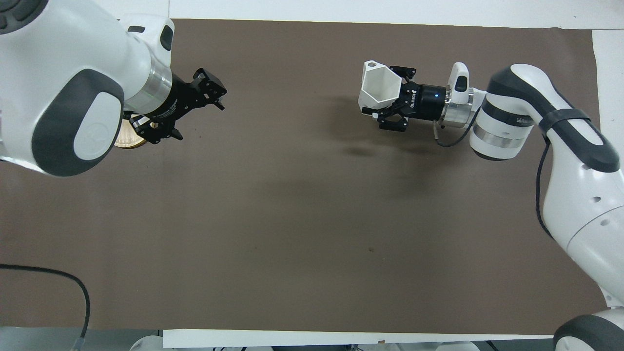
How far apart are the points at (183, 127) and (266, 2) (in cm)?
40.1
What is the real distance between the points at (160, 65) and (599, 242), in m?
0.582
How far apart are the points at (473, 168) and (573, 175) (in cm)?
40.0
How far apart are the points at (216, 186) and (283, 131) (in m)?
0.224
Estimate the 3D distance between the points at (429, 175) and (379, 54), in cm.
34.6
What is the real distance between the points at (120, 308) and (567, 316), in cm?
110.4
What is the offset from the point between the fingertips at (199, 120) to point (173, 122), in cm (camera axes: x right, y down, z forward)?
-1.5, 1.7, -7.8
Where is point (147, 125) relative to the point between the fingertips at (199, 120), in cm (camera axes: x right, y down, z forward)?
-4.9, 2.3, -8.9
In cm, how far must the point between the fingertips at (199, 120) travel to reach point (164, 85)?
19.2
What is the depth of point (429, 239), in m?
0.842
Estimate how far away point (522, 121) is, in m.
0.575
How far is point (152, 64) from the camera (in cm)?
38.3
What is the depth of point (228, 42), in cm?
88.2
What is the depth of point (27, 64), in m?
0.277
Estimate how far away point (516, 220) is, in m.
0.845
